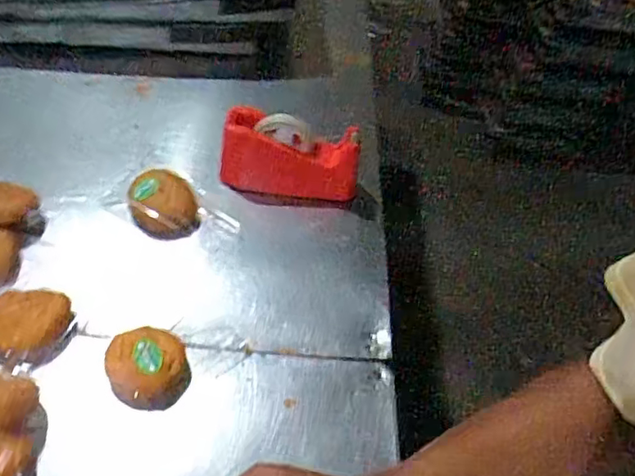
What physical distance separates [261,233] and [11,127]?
45.6 cm

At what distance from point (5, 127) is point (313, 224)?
52.8 centimetres

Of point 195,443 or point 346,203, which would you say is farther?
point 346,203

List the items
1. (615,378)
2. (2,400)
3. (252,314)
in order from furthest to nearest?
1. (252,314)
2. (2,400)
3. (615,378)

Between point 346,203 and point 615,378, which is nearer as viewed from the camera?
point 615,378

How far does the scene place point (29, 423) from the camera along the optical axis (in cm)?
60.7

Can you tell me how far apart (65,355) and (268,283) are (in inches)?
10.52

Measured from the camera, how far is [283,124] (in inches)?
32.89

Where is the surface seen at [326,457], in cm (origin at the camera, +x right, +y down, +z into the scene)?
(0.8, 24.8, 66.5)

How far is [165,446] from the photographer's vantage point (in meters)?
0.641

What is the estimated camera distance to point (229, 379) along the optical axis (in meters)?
0.692

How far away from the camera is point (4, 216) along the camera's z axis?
754 millimetres

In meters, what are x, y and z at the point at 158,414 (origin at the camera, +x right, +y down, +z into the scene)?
(-0.182, 0.200, 0.654)

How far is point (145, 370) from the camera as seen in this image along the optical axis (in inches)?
24.98

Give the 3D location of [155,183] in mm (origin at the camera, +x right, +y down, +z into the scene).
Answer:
(-233, -77, 814)

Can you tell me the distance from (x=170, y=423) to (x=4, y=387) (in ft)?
0.604

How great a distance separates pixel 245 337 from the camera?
2.396 feet

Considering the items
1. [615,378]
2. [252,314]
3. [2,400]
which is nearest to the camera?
[615,378]

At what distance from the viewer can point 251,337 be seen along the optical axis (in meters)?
0.731

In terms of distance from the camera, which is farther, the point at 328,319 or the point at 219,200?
the point at 219,200

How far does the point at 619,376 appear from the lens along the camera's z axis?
0.431m

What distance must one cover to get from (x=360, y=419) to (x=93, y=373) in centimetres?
31.5

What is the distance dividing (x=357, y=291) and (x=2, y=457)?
0.459 metres
